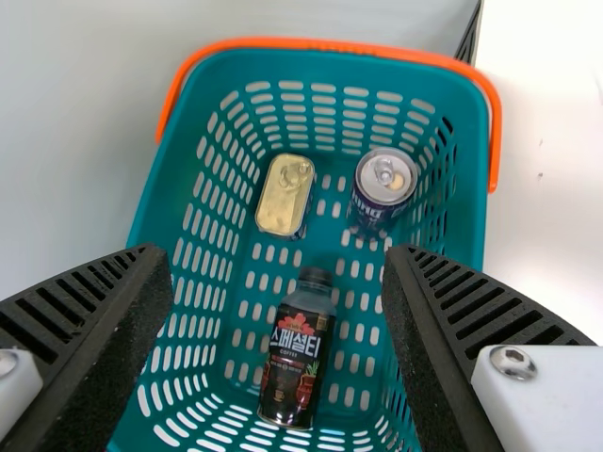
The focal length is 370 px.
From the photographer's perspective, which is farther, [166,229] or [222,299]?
[222,299]

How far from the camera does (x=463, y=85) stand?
1.017 feet

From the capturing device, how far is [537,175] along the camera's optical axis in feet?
1.091

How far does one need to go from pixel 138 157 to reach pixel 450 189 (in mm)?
310

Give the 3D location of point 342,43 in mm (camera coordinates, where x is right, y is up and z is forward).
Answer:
(39, 167, 346)

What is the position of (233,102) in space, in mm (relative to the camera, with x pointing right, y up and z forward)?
(-73, 126, 390)

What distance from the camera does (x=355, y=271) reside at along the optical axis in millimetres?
460

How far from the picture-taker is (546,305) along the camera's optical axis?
302 mm

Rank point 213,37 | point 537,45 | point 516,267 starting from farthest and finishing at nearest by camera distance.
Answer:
point 213,37, point 537,45, point 516,267

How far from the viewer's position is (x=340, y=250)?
469 millimetres

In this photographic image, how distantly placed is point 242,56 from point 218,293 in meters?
0.254

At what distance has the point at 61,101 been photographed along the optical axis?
0.399 m

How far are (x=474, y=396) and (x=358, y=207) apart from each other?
0.975 feet

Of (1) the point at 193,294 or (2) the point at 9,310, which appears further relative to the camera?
(1) the point at 193,294

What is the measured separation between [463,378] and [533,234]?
303 mm

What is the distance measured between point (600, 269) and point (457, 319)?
0.308 meters

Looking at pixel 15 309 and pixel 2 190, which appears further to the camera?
pixel 2 190

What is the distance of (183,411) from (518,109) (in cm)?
43.2

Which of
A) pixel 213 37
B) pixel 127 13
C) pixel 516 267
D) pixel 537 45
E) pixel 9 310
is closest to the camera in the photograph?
pixel 9 310

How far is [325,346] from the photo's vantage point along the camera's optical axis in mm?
380

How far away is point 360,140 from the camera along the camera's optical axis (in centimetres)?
44.9

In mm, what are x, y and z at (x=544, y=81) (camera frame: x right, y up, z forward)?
(238, 136, 357)

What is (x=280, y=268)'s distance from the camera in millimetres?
470
